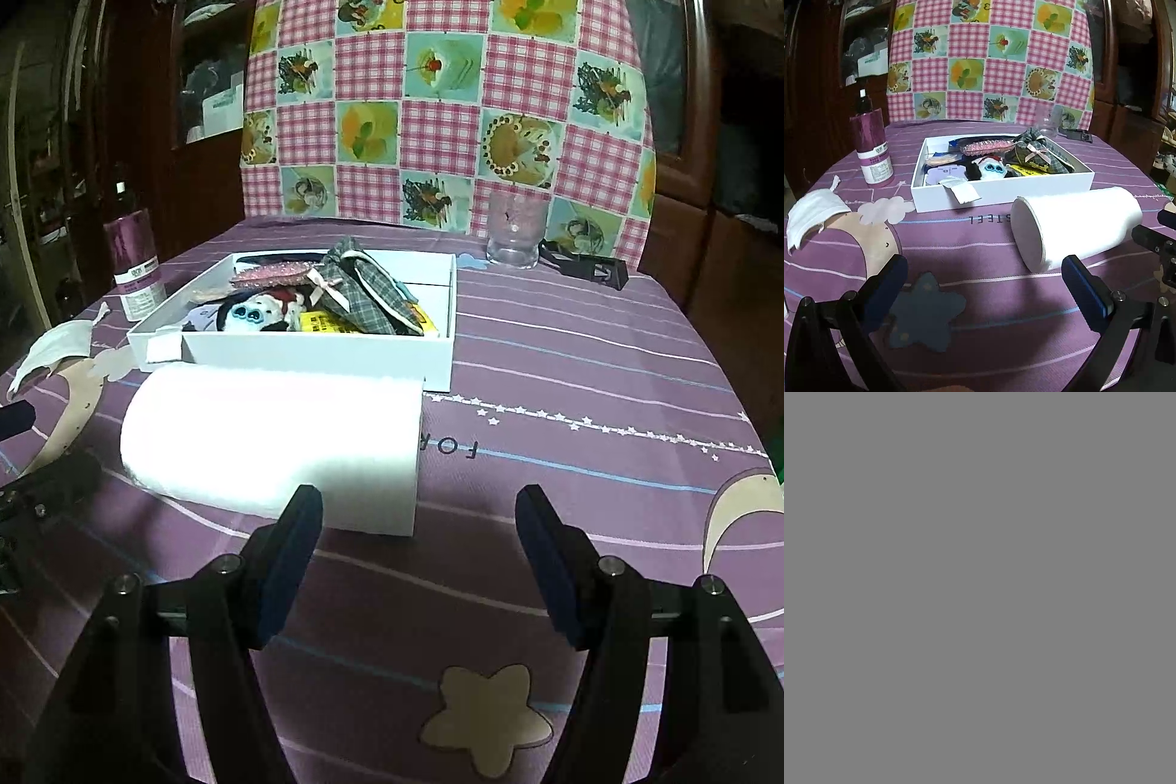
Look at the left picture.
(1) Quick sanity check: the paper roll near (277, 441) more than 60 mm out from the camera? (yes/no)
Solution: Yes.
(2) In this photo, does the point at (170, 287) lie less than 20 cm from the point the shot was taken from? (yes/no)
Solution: No.
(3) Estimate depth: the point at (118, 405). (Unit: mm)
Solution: 241 mm.
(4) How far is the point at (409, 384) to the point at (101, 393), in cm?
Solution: 28.6 cm.
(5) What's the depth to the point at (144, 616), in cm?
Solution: 5.5 cm.
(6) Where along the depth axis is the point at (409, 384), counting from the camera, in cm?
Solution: 15.2 cm.
